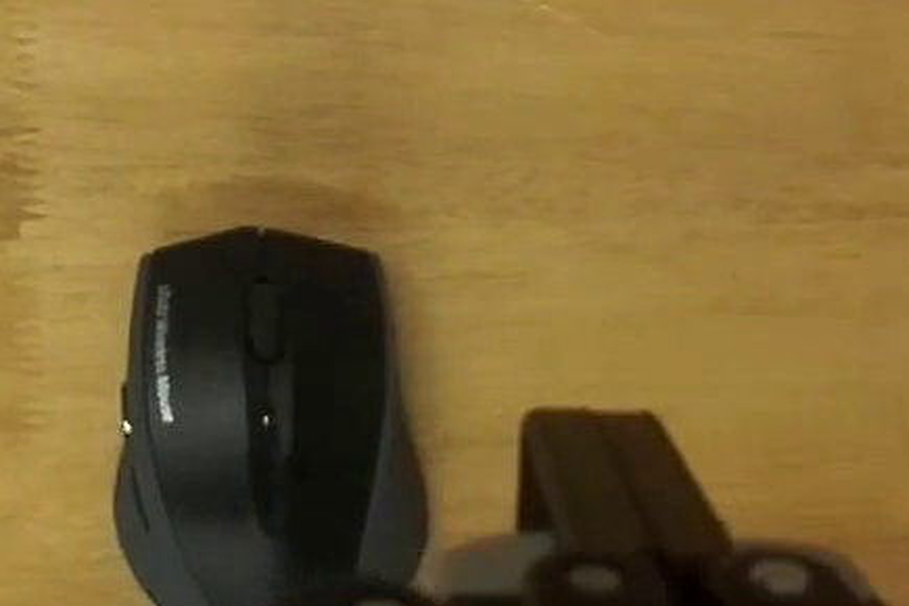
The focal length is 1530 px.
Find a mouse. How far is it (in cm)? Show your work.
Position in the image: (258, 408)
Edges: (120, 455), (403, 401)
Apparent size = √((403 - 120)² + (455 - 401)²) = 288 px
Actual size ≈ 6.3 cm
Distance = focal length · actual size / apparent size = 1530 · 6.3 / 288 = 33.5 cm
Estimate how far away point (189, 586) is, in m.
0.350
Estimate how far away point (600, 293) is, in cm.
35.7
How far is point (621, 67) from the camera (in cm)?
34.7
